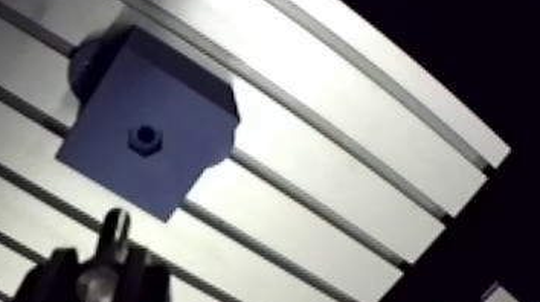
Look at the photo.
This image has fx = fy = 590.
- Give me the depth of the spot at pixel <369, 134>.
A. 7.5 inches B. 15.8 inches C. 3.5 inches D. 1.7 inches
- B
- nearer the camera? the spot at pixel <264, 151> or the spot at pixel <174, 144>
A. the spot at pixel <174, 144> B. the spot at pixel <264, 151>
- A
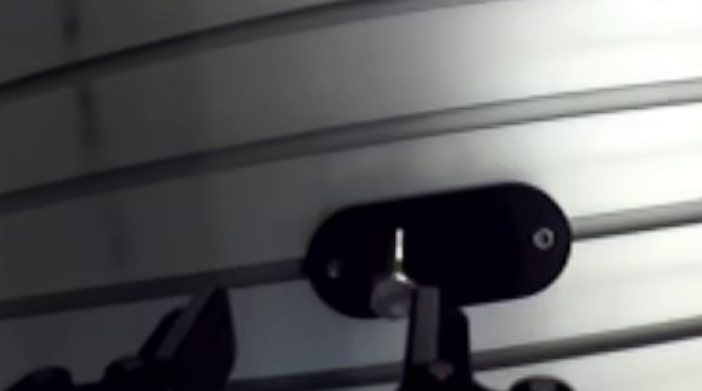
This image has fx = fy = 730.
- Give me the depth of the spot at pixel <646, 146>.
A. 10.7 inches B. 22.8 inches
- A
- nearer the camera? the spot at pixel <17, 374> or the spot at pixel <487, 33>
A. the spot at pixel <17, 374> B. the spot at pixel <487, 33>
- B
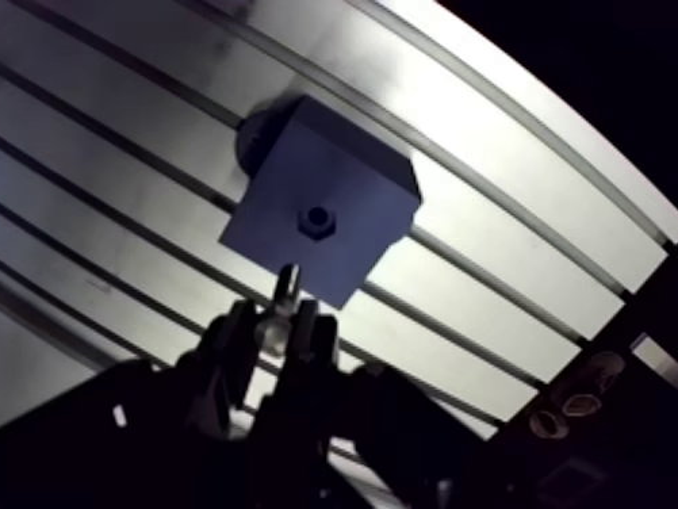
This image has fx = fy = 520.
- Give me the depth of the spot at pixel <279, 107>.
A. 19.3 inches B. 31.9 inches C. 11.7 inches D. 52.7 inches
- C
- nearer the camera? the spot at pixel <180, 85> or the spot at pixel <414, 348>
A. the spot at pixel <180, 85> B. the spot at pixel <414, 348>
- A
